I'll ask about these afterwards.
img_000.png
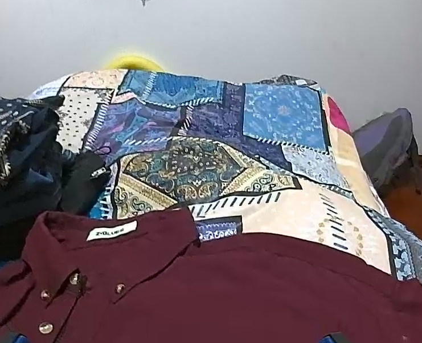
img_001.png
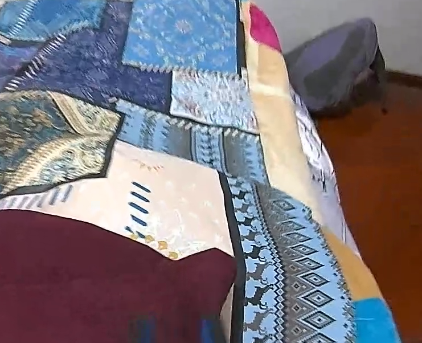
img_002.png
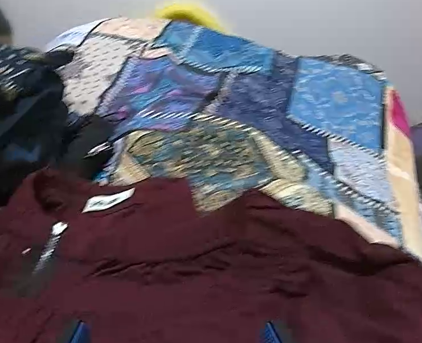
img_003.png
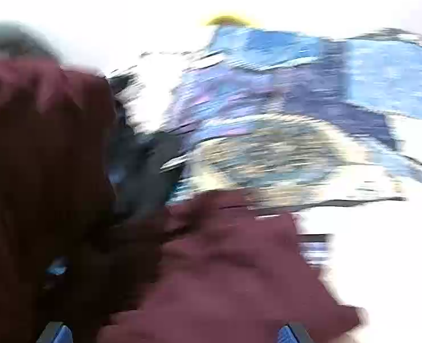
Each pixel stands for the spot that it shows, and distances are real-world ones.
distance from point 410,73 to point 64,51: 5 feet
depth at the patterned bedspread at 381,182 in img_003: 1 foot
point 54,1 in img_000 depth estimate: 4 feet
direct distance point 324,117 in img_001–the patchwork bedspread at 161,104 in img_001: 3 feet
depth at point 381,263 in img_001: 3 feet
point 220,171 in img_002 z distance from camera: 1 foot
